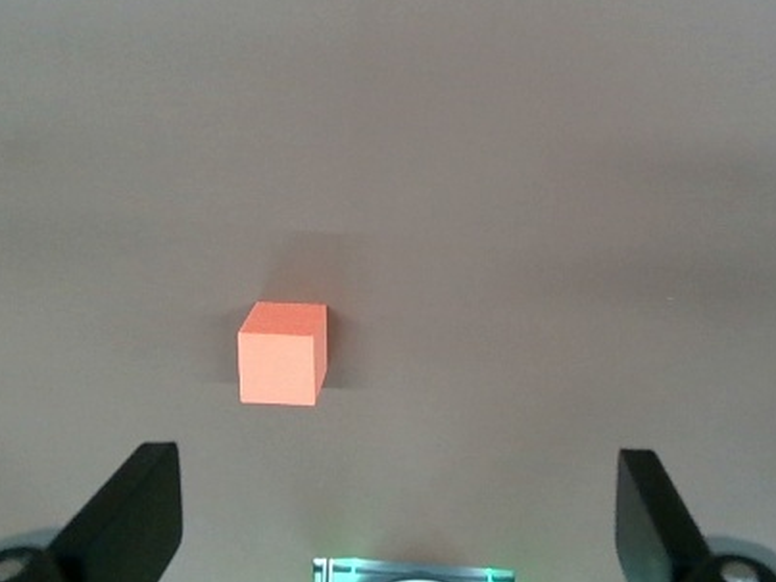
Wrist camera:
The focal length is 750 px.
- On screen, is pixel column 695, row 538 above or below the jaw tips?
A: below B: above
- A: below
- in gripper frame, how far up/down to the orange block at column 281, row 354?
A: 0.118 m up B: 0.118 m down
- B: 0.118 m down
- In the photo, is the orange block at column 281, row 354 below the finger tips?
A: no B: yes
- A: no
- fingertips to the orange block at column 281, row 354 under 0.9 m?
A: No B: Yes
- B: Yes
